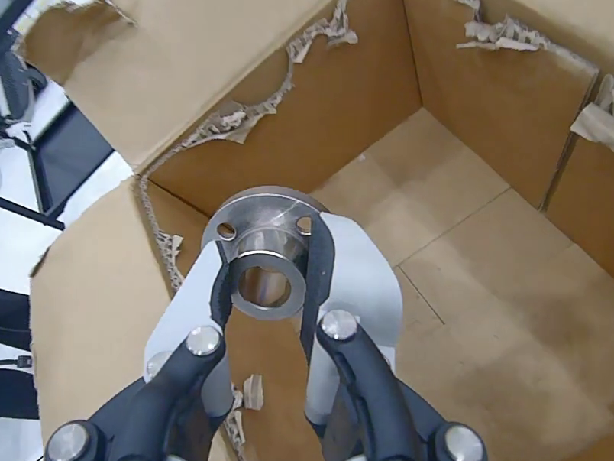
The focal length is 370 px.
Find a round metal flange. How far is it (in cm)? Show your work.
Location: (260, 230)
Endpoints: (242, 311), (274, 186)
Size in pixels = √((274 − 242)² + (311 − 186)²) = 129 px
True size ≈ 4.4 cm
Depth = focal length × true size ÷ size in pixels = 370 × 4.4 ÷ 129 = 12.6 cm
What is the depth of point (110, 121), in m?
0.267
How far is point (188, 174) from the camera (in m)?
0.292
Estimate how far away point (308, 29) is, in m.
0.239
